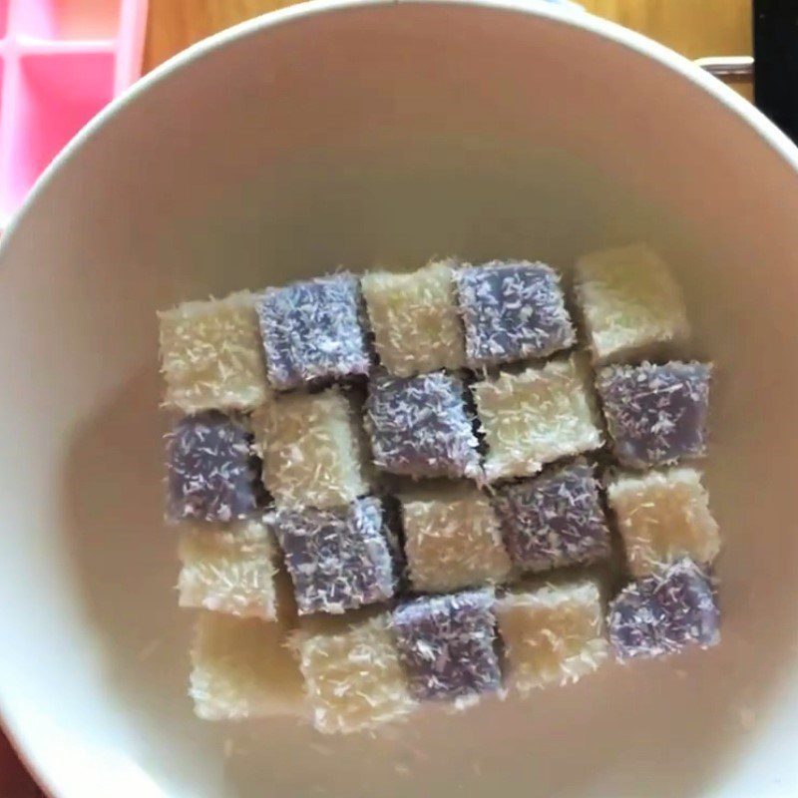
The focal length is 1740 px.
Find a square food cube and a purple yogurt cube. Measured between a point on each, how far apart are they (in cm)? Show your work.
Square food cube: at (535, 418), depth ≈ 39.8 cm
Purple yogurt cube: at (655, 411), depth ≈ 39.3 cm
Gap in the image plane ≈ 2.7 cm
Depth gap = 39.8 - 39.3 = 0.5 cm
Distance = sqrt(gap in the image plane^2 + depth gap^2) = sqrt(2.7^2 + 0.5^2) = 2.7 cm
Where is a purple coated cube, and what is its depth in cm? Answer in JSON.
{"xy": [337, 556], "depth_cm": 39.6}
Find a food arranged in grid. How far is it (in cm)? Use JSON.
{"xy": [435, 484], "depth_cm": 40.7}
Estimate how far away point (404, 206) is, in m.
0.41
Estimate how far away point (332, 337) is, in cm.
39.3
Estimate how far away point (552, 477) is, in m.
0.40
